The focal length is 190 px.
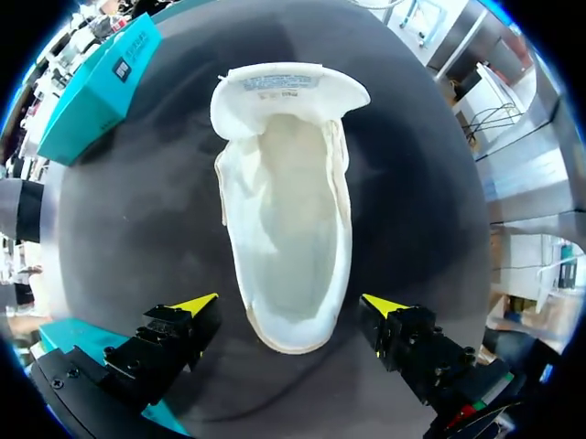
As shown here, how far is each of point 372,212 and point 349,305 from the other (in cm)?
11.1

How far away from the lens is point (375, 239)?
0.211 metres

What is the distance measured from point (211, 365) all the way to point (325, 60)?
50.2 centimetres

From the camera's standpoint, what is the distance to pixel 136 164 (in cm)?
22.4

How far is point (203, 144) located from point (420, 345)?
0.282 metres

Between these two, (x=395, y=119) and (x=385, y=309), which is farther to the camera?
(x=395, y=119)

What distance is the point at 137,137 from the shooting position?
0.229 meters

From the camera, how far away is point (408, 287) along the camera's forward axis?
0.205 m

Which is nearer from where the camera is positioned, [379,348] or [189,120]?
[379,348]

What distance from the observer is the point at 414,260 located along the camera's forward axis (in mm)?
208

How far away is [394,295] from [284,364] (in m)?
0.162

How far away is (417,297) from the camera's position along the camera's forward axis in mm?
203

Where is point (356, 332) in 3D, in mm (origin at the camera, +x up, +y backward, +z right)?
(-133, -201, 80)

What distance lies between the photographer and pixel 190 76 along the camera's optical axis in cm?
24.0

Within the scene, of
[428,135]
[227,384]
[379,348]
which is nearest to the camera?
[379,348]

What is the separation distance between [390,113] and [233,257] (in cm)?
29.4

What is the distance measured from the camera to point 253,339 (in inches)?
7.91

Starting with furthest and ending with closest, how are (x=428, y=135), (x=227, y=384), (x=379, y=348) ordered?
(x=428, y=135) → (x=227, y=384) → (x=379, y=348)

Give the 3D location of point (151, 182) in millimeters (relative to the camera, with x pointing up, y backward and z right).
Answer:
(59, -220, -200)

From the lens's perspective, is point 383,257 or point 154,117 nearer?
point 383,257

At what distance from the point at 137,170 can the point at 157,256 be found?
141mm

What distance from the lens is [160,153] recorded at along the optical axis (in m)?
0.224

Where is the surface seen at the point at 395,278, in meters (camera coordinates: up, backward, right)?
(-0.067, -0.206, 0.126)
